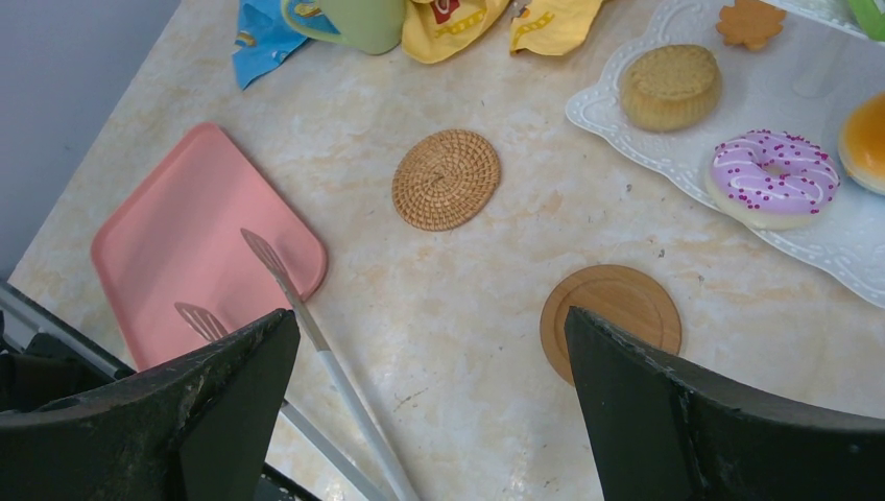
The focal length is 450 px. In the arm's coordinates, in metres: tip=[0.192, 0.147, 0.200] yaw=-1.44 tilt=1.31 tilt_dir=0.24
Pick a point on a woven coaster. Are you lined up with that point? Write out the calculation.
Woven coaster: at (447, 177)
Going straight down, the gripper lands at: (535, 388)
Error right in the image ≈ -0.060 m
Error up in the image ≈ 0.180 m
Image right, in the arm's axes = (cos(yaw), sin(yaw)) = (cos(-1.44), sin(-1.44)) = (0.130, -0.991)
Image up, in the arm's axes = (-sin(yaw), cos(yaw)) = (0.991, 0.130)
Move = error right × image right + error up × image up = -0.060 × (0.130, -0.991) + 0.180 × (0.991, 0.130) = (0.171, 0.083) m
New position = tip + move = (0.192, 0.147) + (0.171, 0.083) = (0.363, 0.230) m
Distance to move = √(0.171² + 0.083²) = 0.190 m
Lined up (within 0.02 m)? 0.190 ≥ 0.02, so no
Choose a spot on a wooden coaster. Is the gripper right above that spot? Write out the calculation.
Wooden coaster: at (610, 289)
Going straight down, the gripper lands at: (535, 388)
Error right in the image ≈ 0.059 m
Error up in the image ≈ 0.063 m
Image right, in the arm's axes = (cos(yaw), sin(yaw)) = (cos(-1.44), sin(-1.44)) = (0.130, -0.991)
Image up, in the arm's axes = (-sin(yaw), cos(yaw)) = (0.991, 0.130)
Move = error right × image right + error up × image up = 0.059 × (0.130, -0.991) + 0.063 × (0.991, 0.130) = (0.070, -0.050) m
New position = tip + move = (0.192, 0.147) + (0.070, -0.050) = (0.262, 0.097) m
Distance to move = √(0.070² + (-0.050)²) = 0.086 m
Lined up (within 0.02 m)? 0.086 ≥ 0.02, so no
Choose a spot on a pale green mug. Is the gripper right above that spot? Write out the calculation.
Pale green mug: at (366, 20)
Going straight down, the gripper lands at: (535, 388)
Error right in the image ≈ -0.138 m
Error up in the image ≈ 0.373 m
Image right, in the arm's axes = (cos(yaw), sin(yaw)) = (cos(-1.44), sin(-1.44)) = (0.130, -0.991)
Image up, in the arm's axes = (-sin(yaw), cos(yaw)) = (0.991, 0.130)
Move = error right × image right + error up × image up = -0.138 × (0.130, -0.991) + 0.373 × (0.991, 0.130) = (0.352, 0.185) m
New position = tip + move = (0.192, 0.147) + (0.352, 0.185) = (0.544, 0.332) m
Distance to move = √(0.352² + 0.185²) = 0.398 m
Lined up (within 0.02 m)? 0.398 ≥ 0.02, so no
